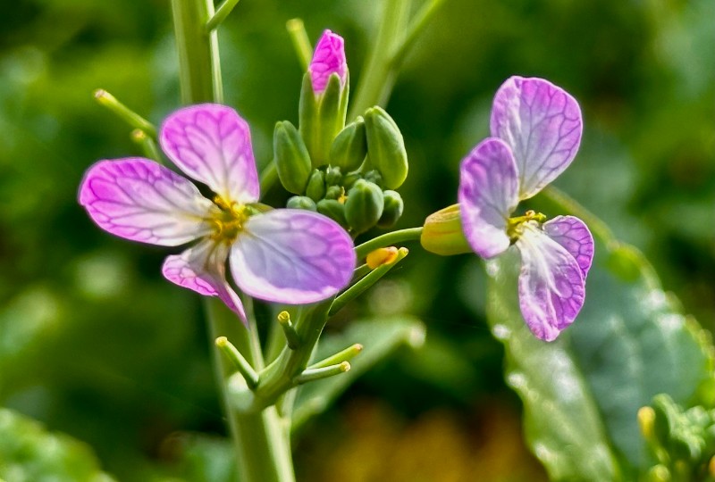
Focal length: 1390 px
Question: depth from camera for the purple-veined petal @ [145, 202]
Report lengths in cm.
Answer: 12.1 centimetres

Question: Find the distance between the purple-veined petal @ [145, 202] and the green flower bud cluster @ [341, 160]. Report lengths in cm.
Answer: 2.0 centimetres

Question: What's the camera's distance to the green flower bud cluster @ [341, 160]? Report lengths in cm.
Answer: 13.1 centimetres

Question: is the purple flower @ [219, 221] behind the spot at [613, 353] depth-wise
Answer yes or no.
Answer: no

